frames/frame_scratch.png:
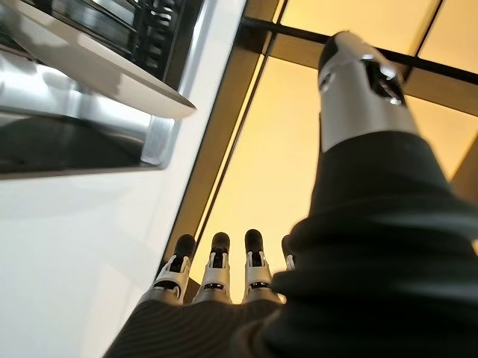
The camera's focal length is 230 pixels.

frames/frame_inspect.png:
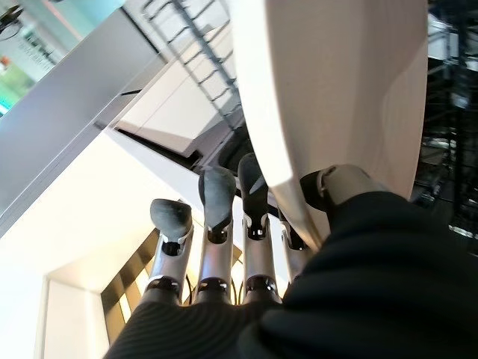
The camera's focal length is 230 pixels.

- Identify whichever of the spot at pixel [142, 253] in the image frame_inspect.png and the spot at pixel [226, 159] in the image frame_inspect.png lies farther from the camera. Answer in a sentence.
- My answer is the spot at pixel [142, 253] in the image frame_inspect.png.
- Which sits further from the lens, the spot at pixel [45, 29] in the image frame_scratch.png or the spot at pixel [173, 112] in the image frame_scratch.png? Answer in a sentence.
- The spot at pixel [173, 112] in the image frame_scratch.png is the more distant one.
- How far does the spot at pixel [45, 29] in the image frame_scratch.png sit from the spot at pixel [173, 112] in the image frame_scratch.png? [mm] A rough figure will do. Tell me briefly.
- Around 109 mm.
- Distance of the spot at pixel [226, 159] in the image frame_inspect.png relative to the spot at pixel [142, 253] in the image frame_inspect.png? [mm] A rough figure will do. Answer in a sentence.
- I'd say 1129 mm.
